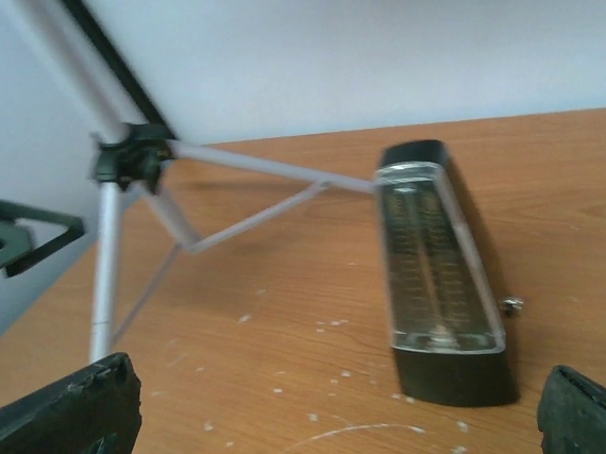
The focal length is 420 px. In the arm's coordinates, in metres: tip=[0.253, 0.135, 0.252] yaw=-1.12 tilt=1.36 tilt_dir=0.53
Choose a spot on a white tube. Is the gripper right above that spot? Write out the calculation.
White tube: pixel (110, 192)
Spot straight below the gripper: below the image
Gap right in the image ≈ -0.183 m
Gap up in the image ≈ 0.189 m
Image right, in the arm's axes = (cos(yaw), sin(yaw)) = (cos(-1.12), sin(-1.12)) = (0.436, -0.900)
Image up, in the arm's axes = (-sin(yaw), cos(yaw)) = (0.900, 0.436)
Move = gap right × image right + gap up × image up = -0.183 × (0.436, -0.900) + 0.189 × (0.900, 0.436) = (0.090, 0.247) m
Target = tip + move = (0.253, 0.135) + (0.090, 0.247) = (0.343, 0.382) m
Distance to move = √(0.090² + 0.247²) = 0.263 m
Lined up (within 0.02 m)? 0.263 ≥ 0.02, so no
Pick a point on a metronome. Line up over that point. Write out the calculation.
Metronome: pixel (450, 305)
Spot straight below the gripper: below the image
Gap right in the image ≈ 0.026 m
Gap up in the image ≈ 0.124 m
Image right, in the arm's axes = (cos(yaw), sin(yaw)) = (cos(-1.12), sin(-1.12)) = (0.436, -0.900)
Image up, in the arm's axes = (-sin(yaw), cos(yaw)) = (0.900, 0.436)
Move = gap right × image right + gap up × image up = 0.026 × (0.436, -0.900) + 0.124 × (0.900, 0.436) = (0.123, 0.031) m
Target = tip + move = (0.253, 0.135) + (0.123, 0.031) = (0.376, 0.166) m
Distance to move = √(0.123² + 0.031²) = 0.127 m
Lined up before the move (within 0.02 m)? 0.127 ≥ 0.02, so no
